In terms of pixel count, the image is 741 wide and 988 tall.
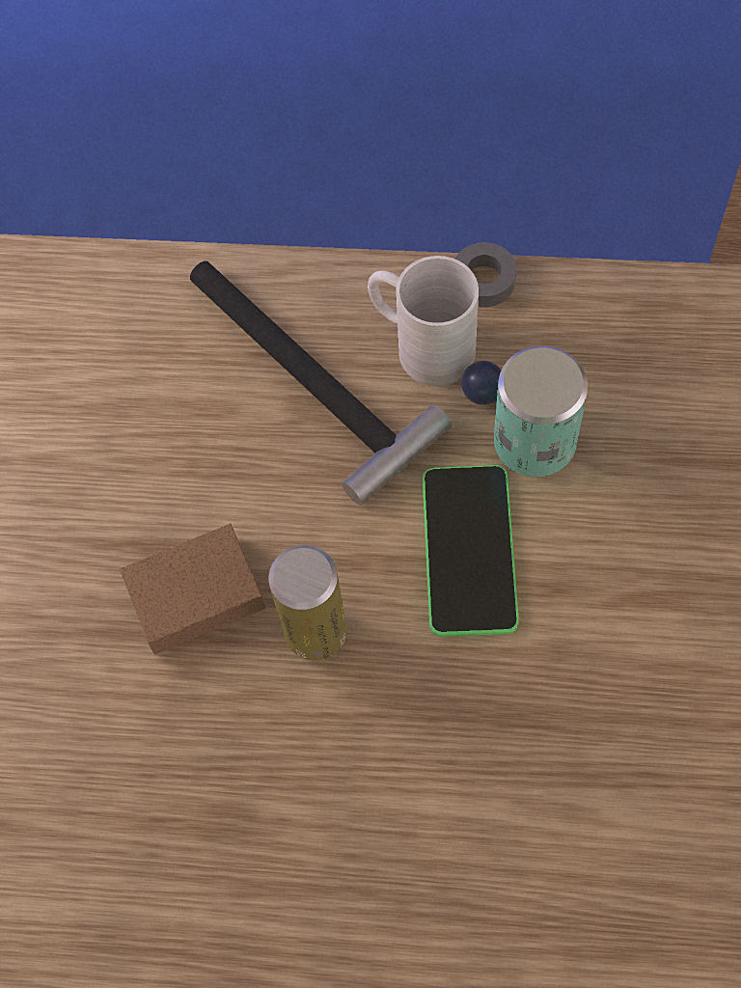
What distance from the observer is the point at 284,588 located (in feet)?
3.538

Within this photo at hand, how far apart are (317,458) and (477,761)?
30.8cm

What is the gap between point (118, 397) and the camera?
1308 millimetres

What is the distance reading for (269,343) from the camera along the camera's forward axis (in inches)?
51.11

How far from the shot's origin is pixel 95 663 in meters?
1.201

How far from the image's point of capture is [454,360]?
4.141 feet

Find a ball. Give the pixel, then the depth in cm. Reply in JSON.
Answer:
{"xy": [480, 382], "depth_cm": 125.5}

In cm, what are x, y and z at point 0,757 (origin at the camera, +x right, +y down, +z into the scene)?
(-30.6, 21.9, 117.0)

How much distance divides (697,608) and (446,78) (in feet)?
2.200

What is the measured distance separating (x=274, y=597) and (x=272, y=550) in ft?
0.509

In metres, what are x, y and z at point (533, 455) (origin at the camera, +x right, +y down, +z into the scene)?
(0.140, -0.033, 1.213)

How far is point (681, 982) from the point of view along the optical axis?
107.5cm

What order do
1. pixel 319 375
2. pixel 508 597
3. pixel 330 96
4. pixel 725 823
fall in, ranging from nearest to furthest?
1. pixel 725 823
2. pixel 508 597
3. pixel 319 375
4. pixel 330 96

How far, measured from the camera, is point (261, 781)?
1.153m

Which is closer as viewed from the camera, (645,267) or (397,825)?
(397,825)

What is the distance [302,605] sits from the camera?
1074 millimetres

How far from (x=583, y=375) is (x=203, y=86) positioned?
64.9cm

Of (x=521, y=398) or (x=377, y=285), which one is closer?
(x=521, y=398)
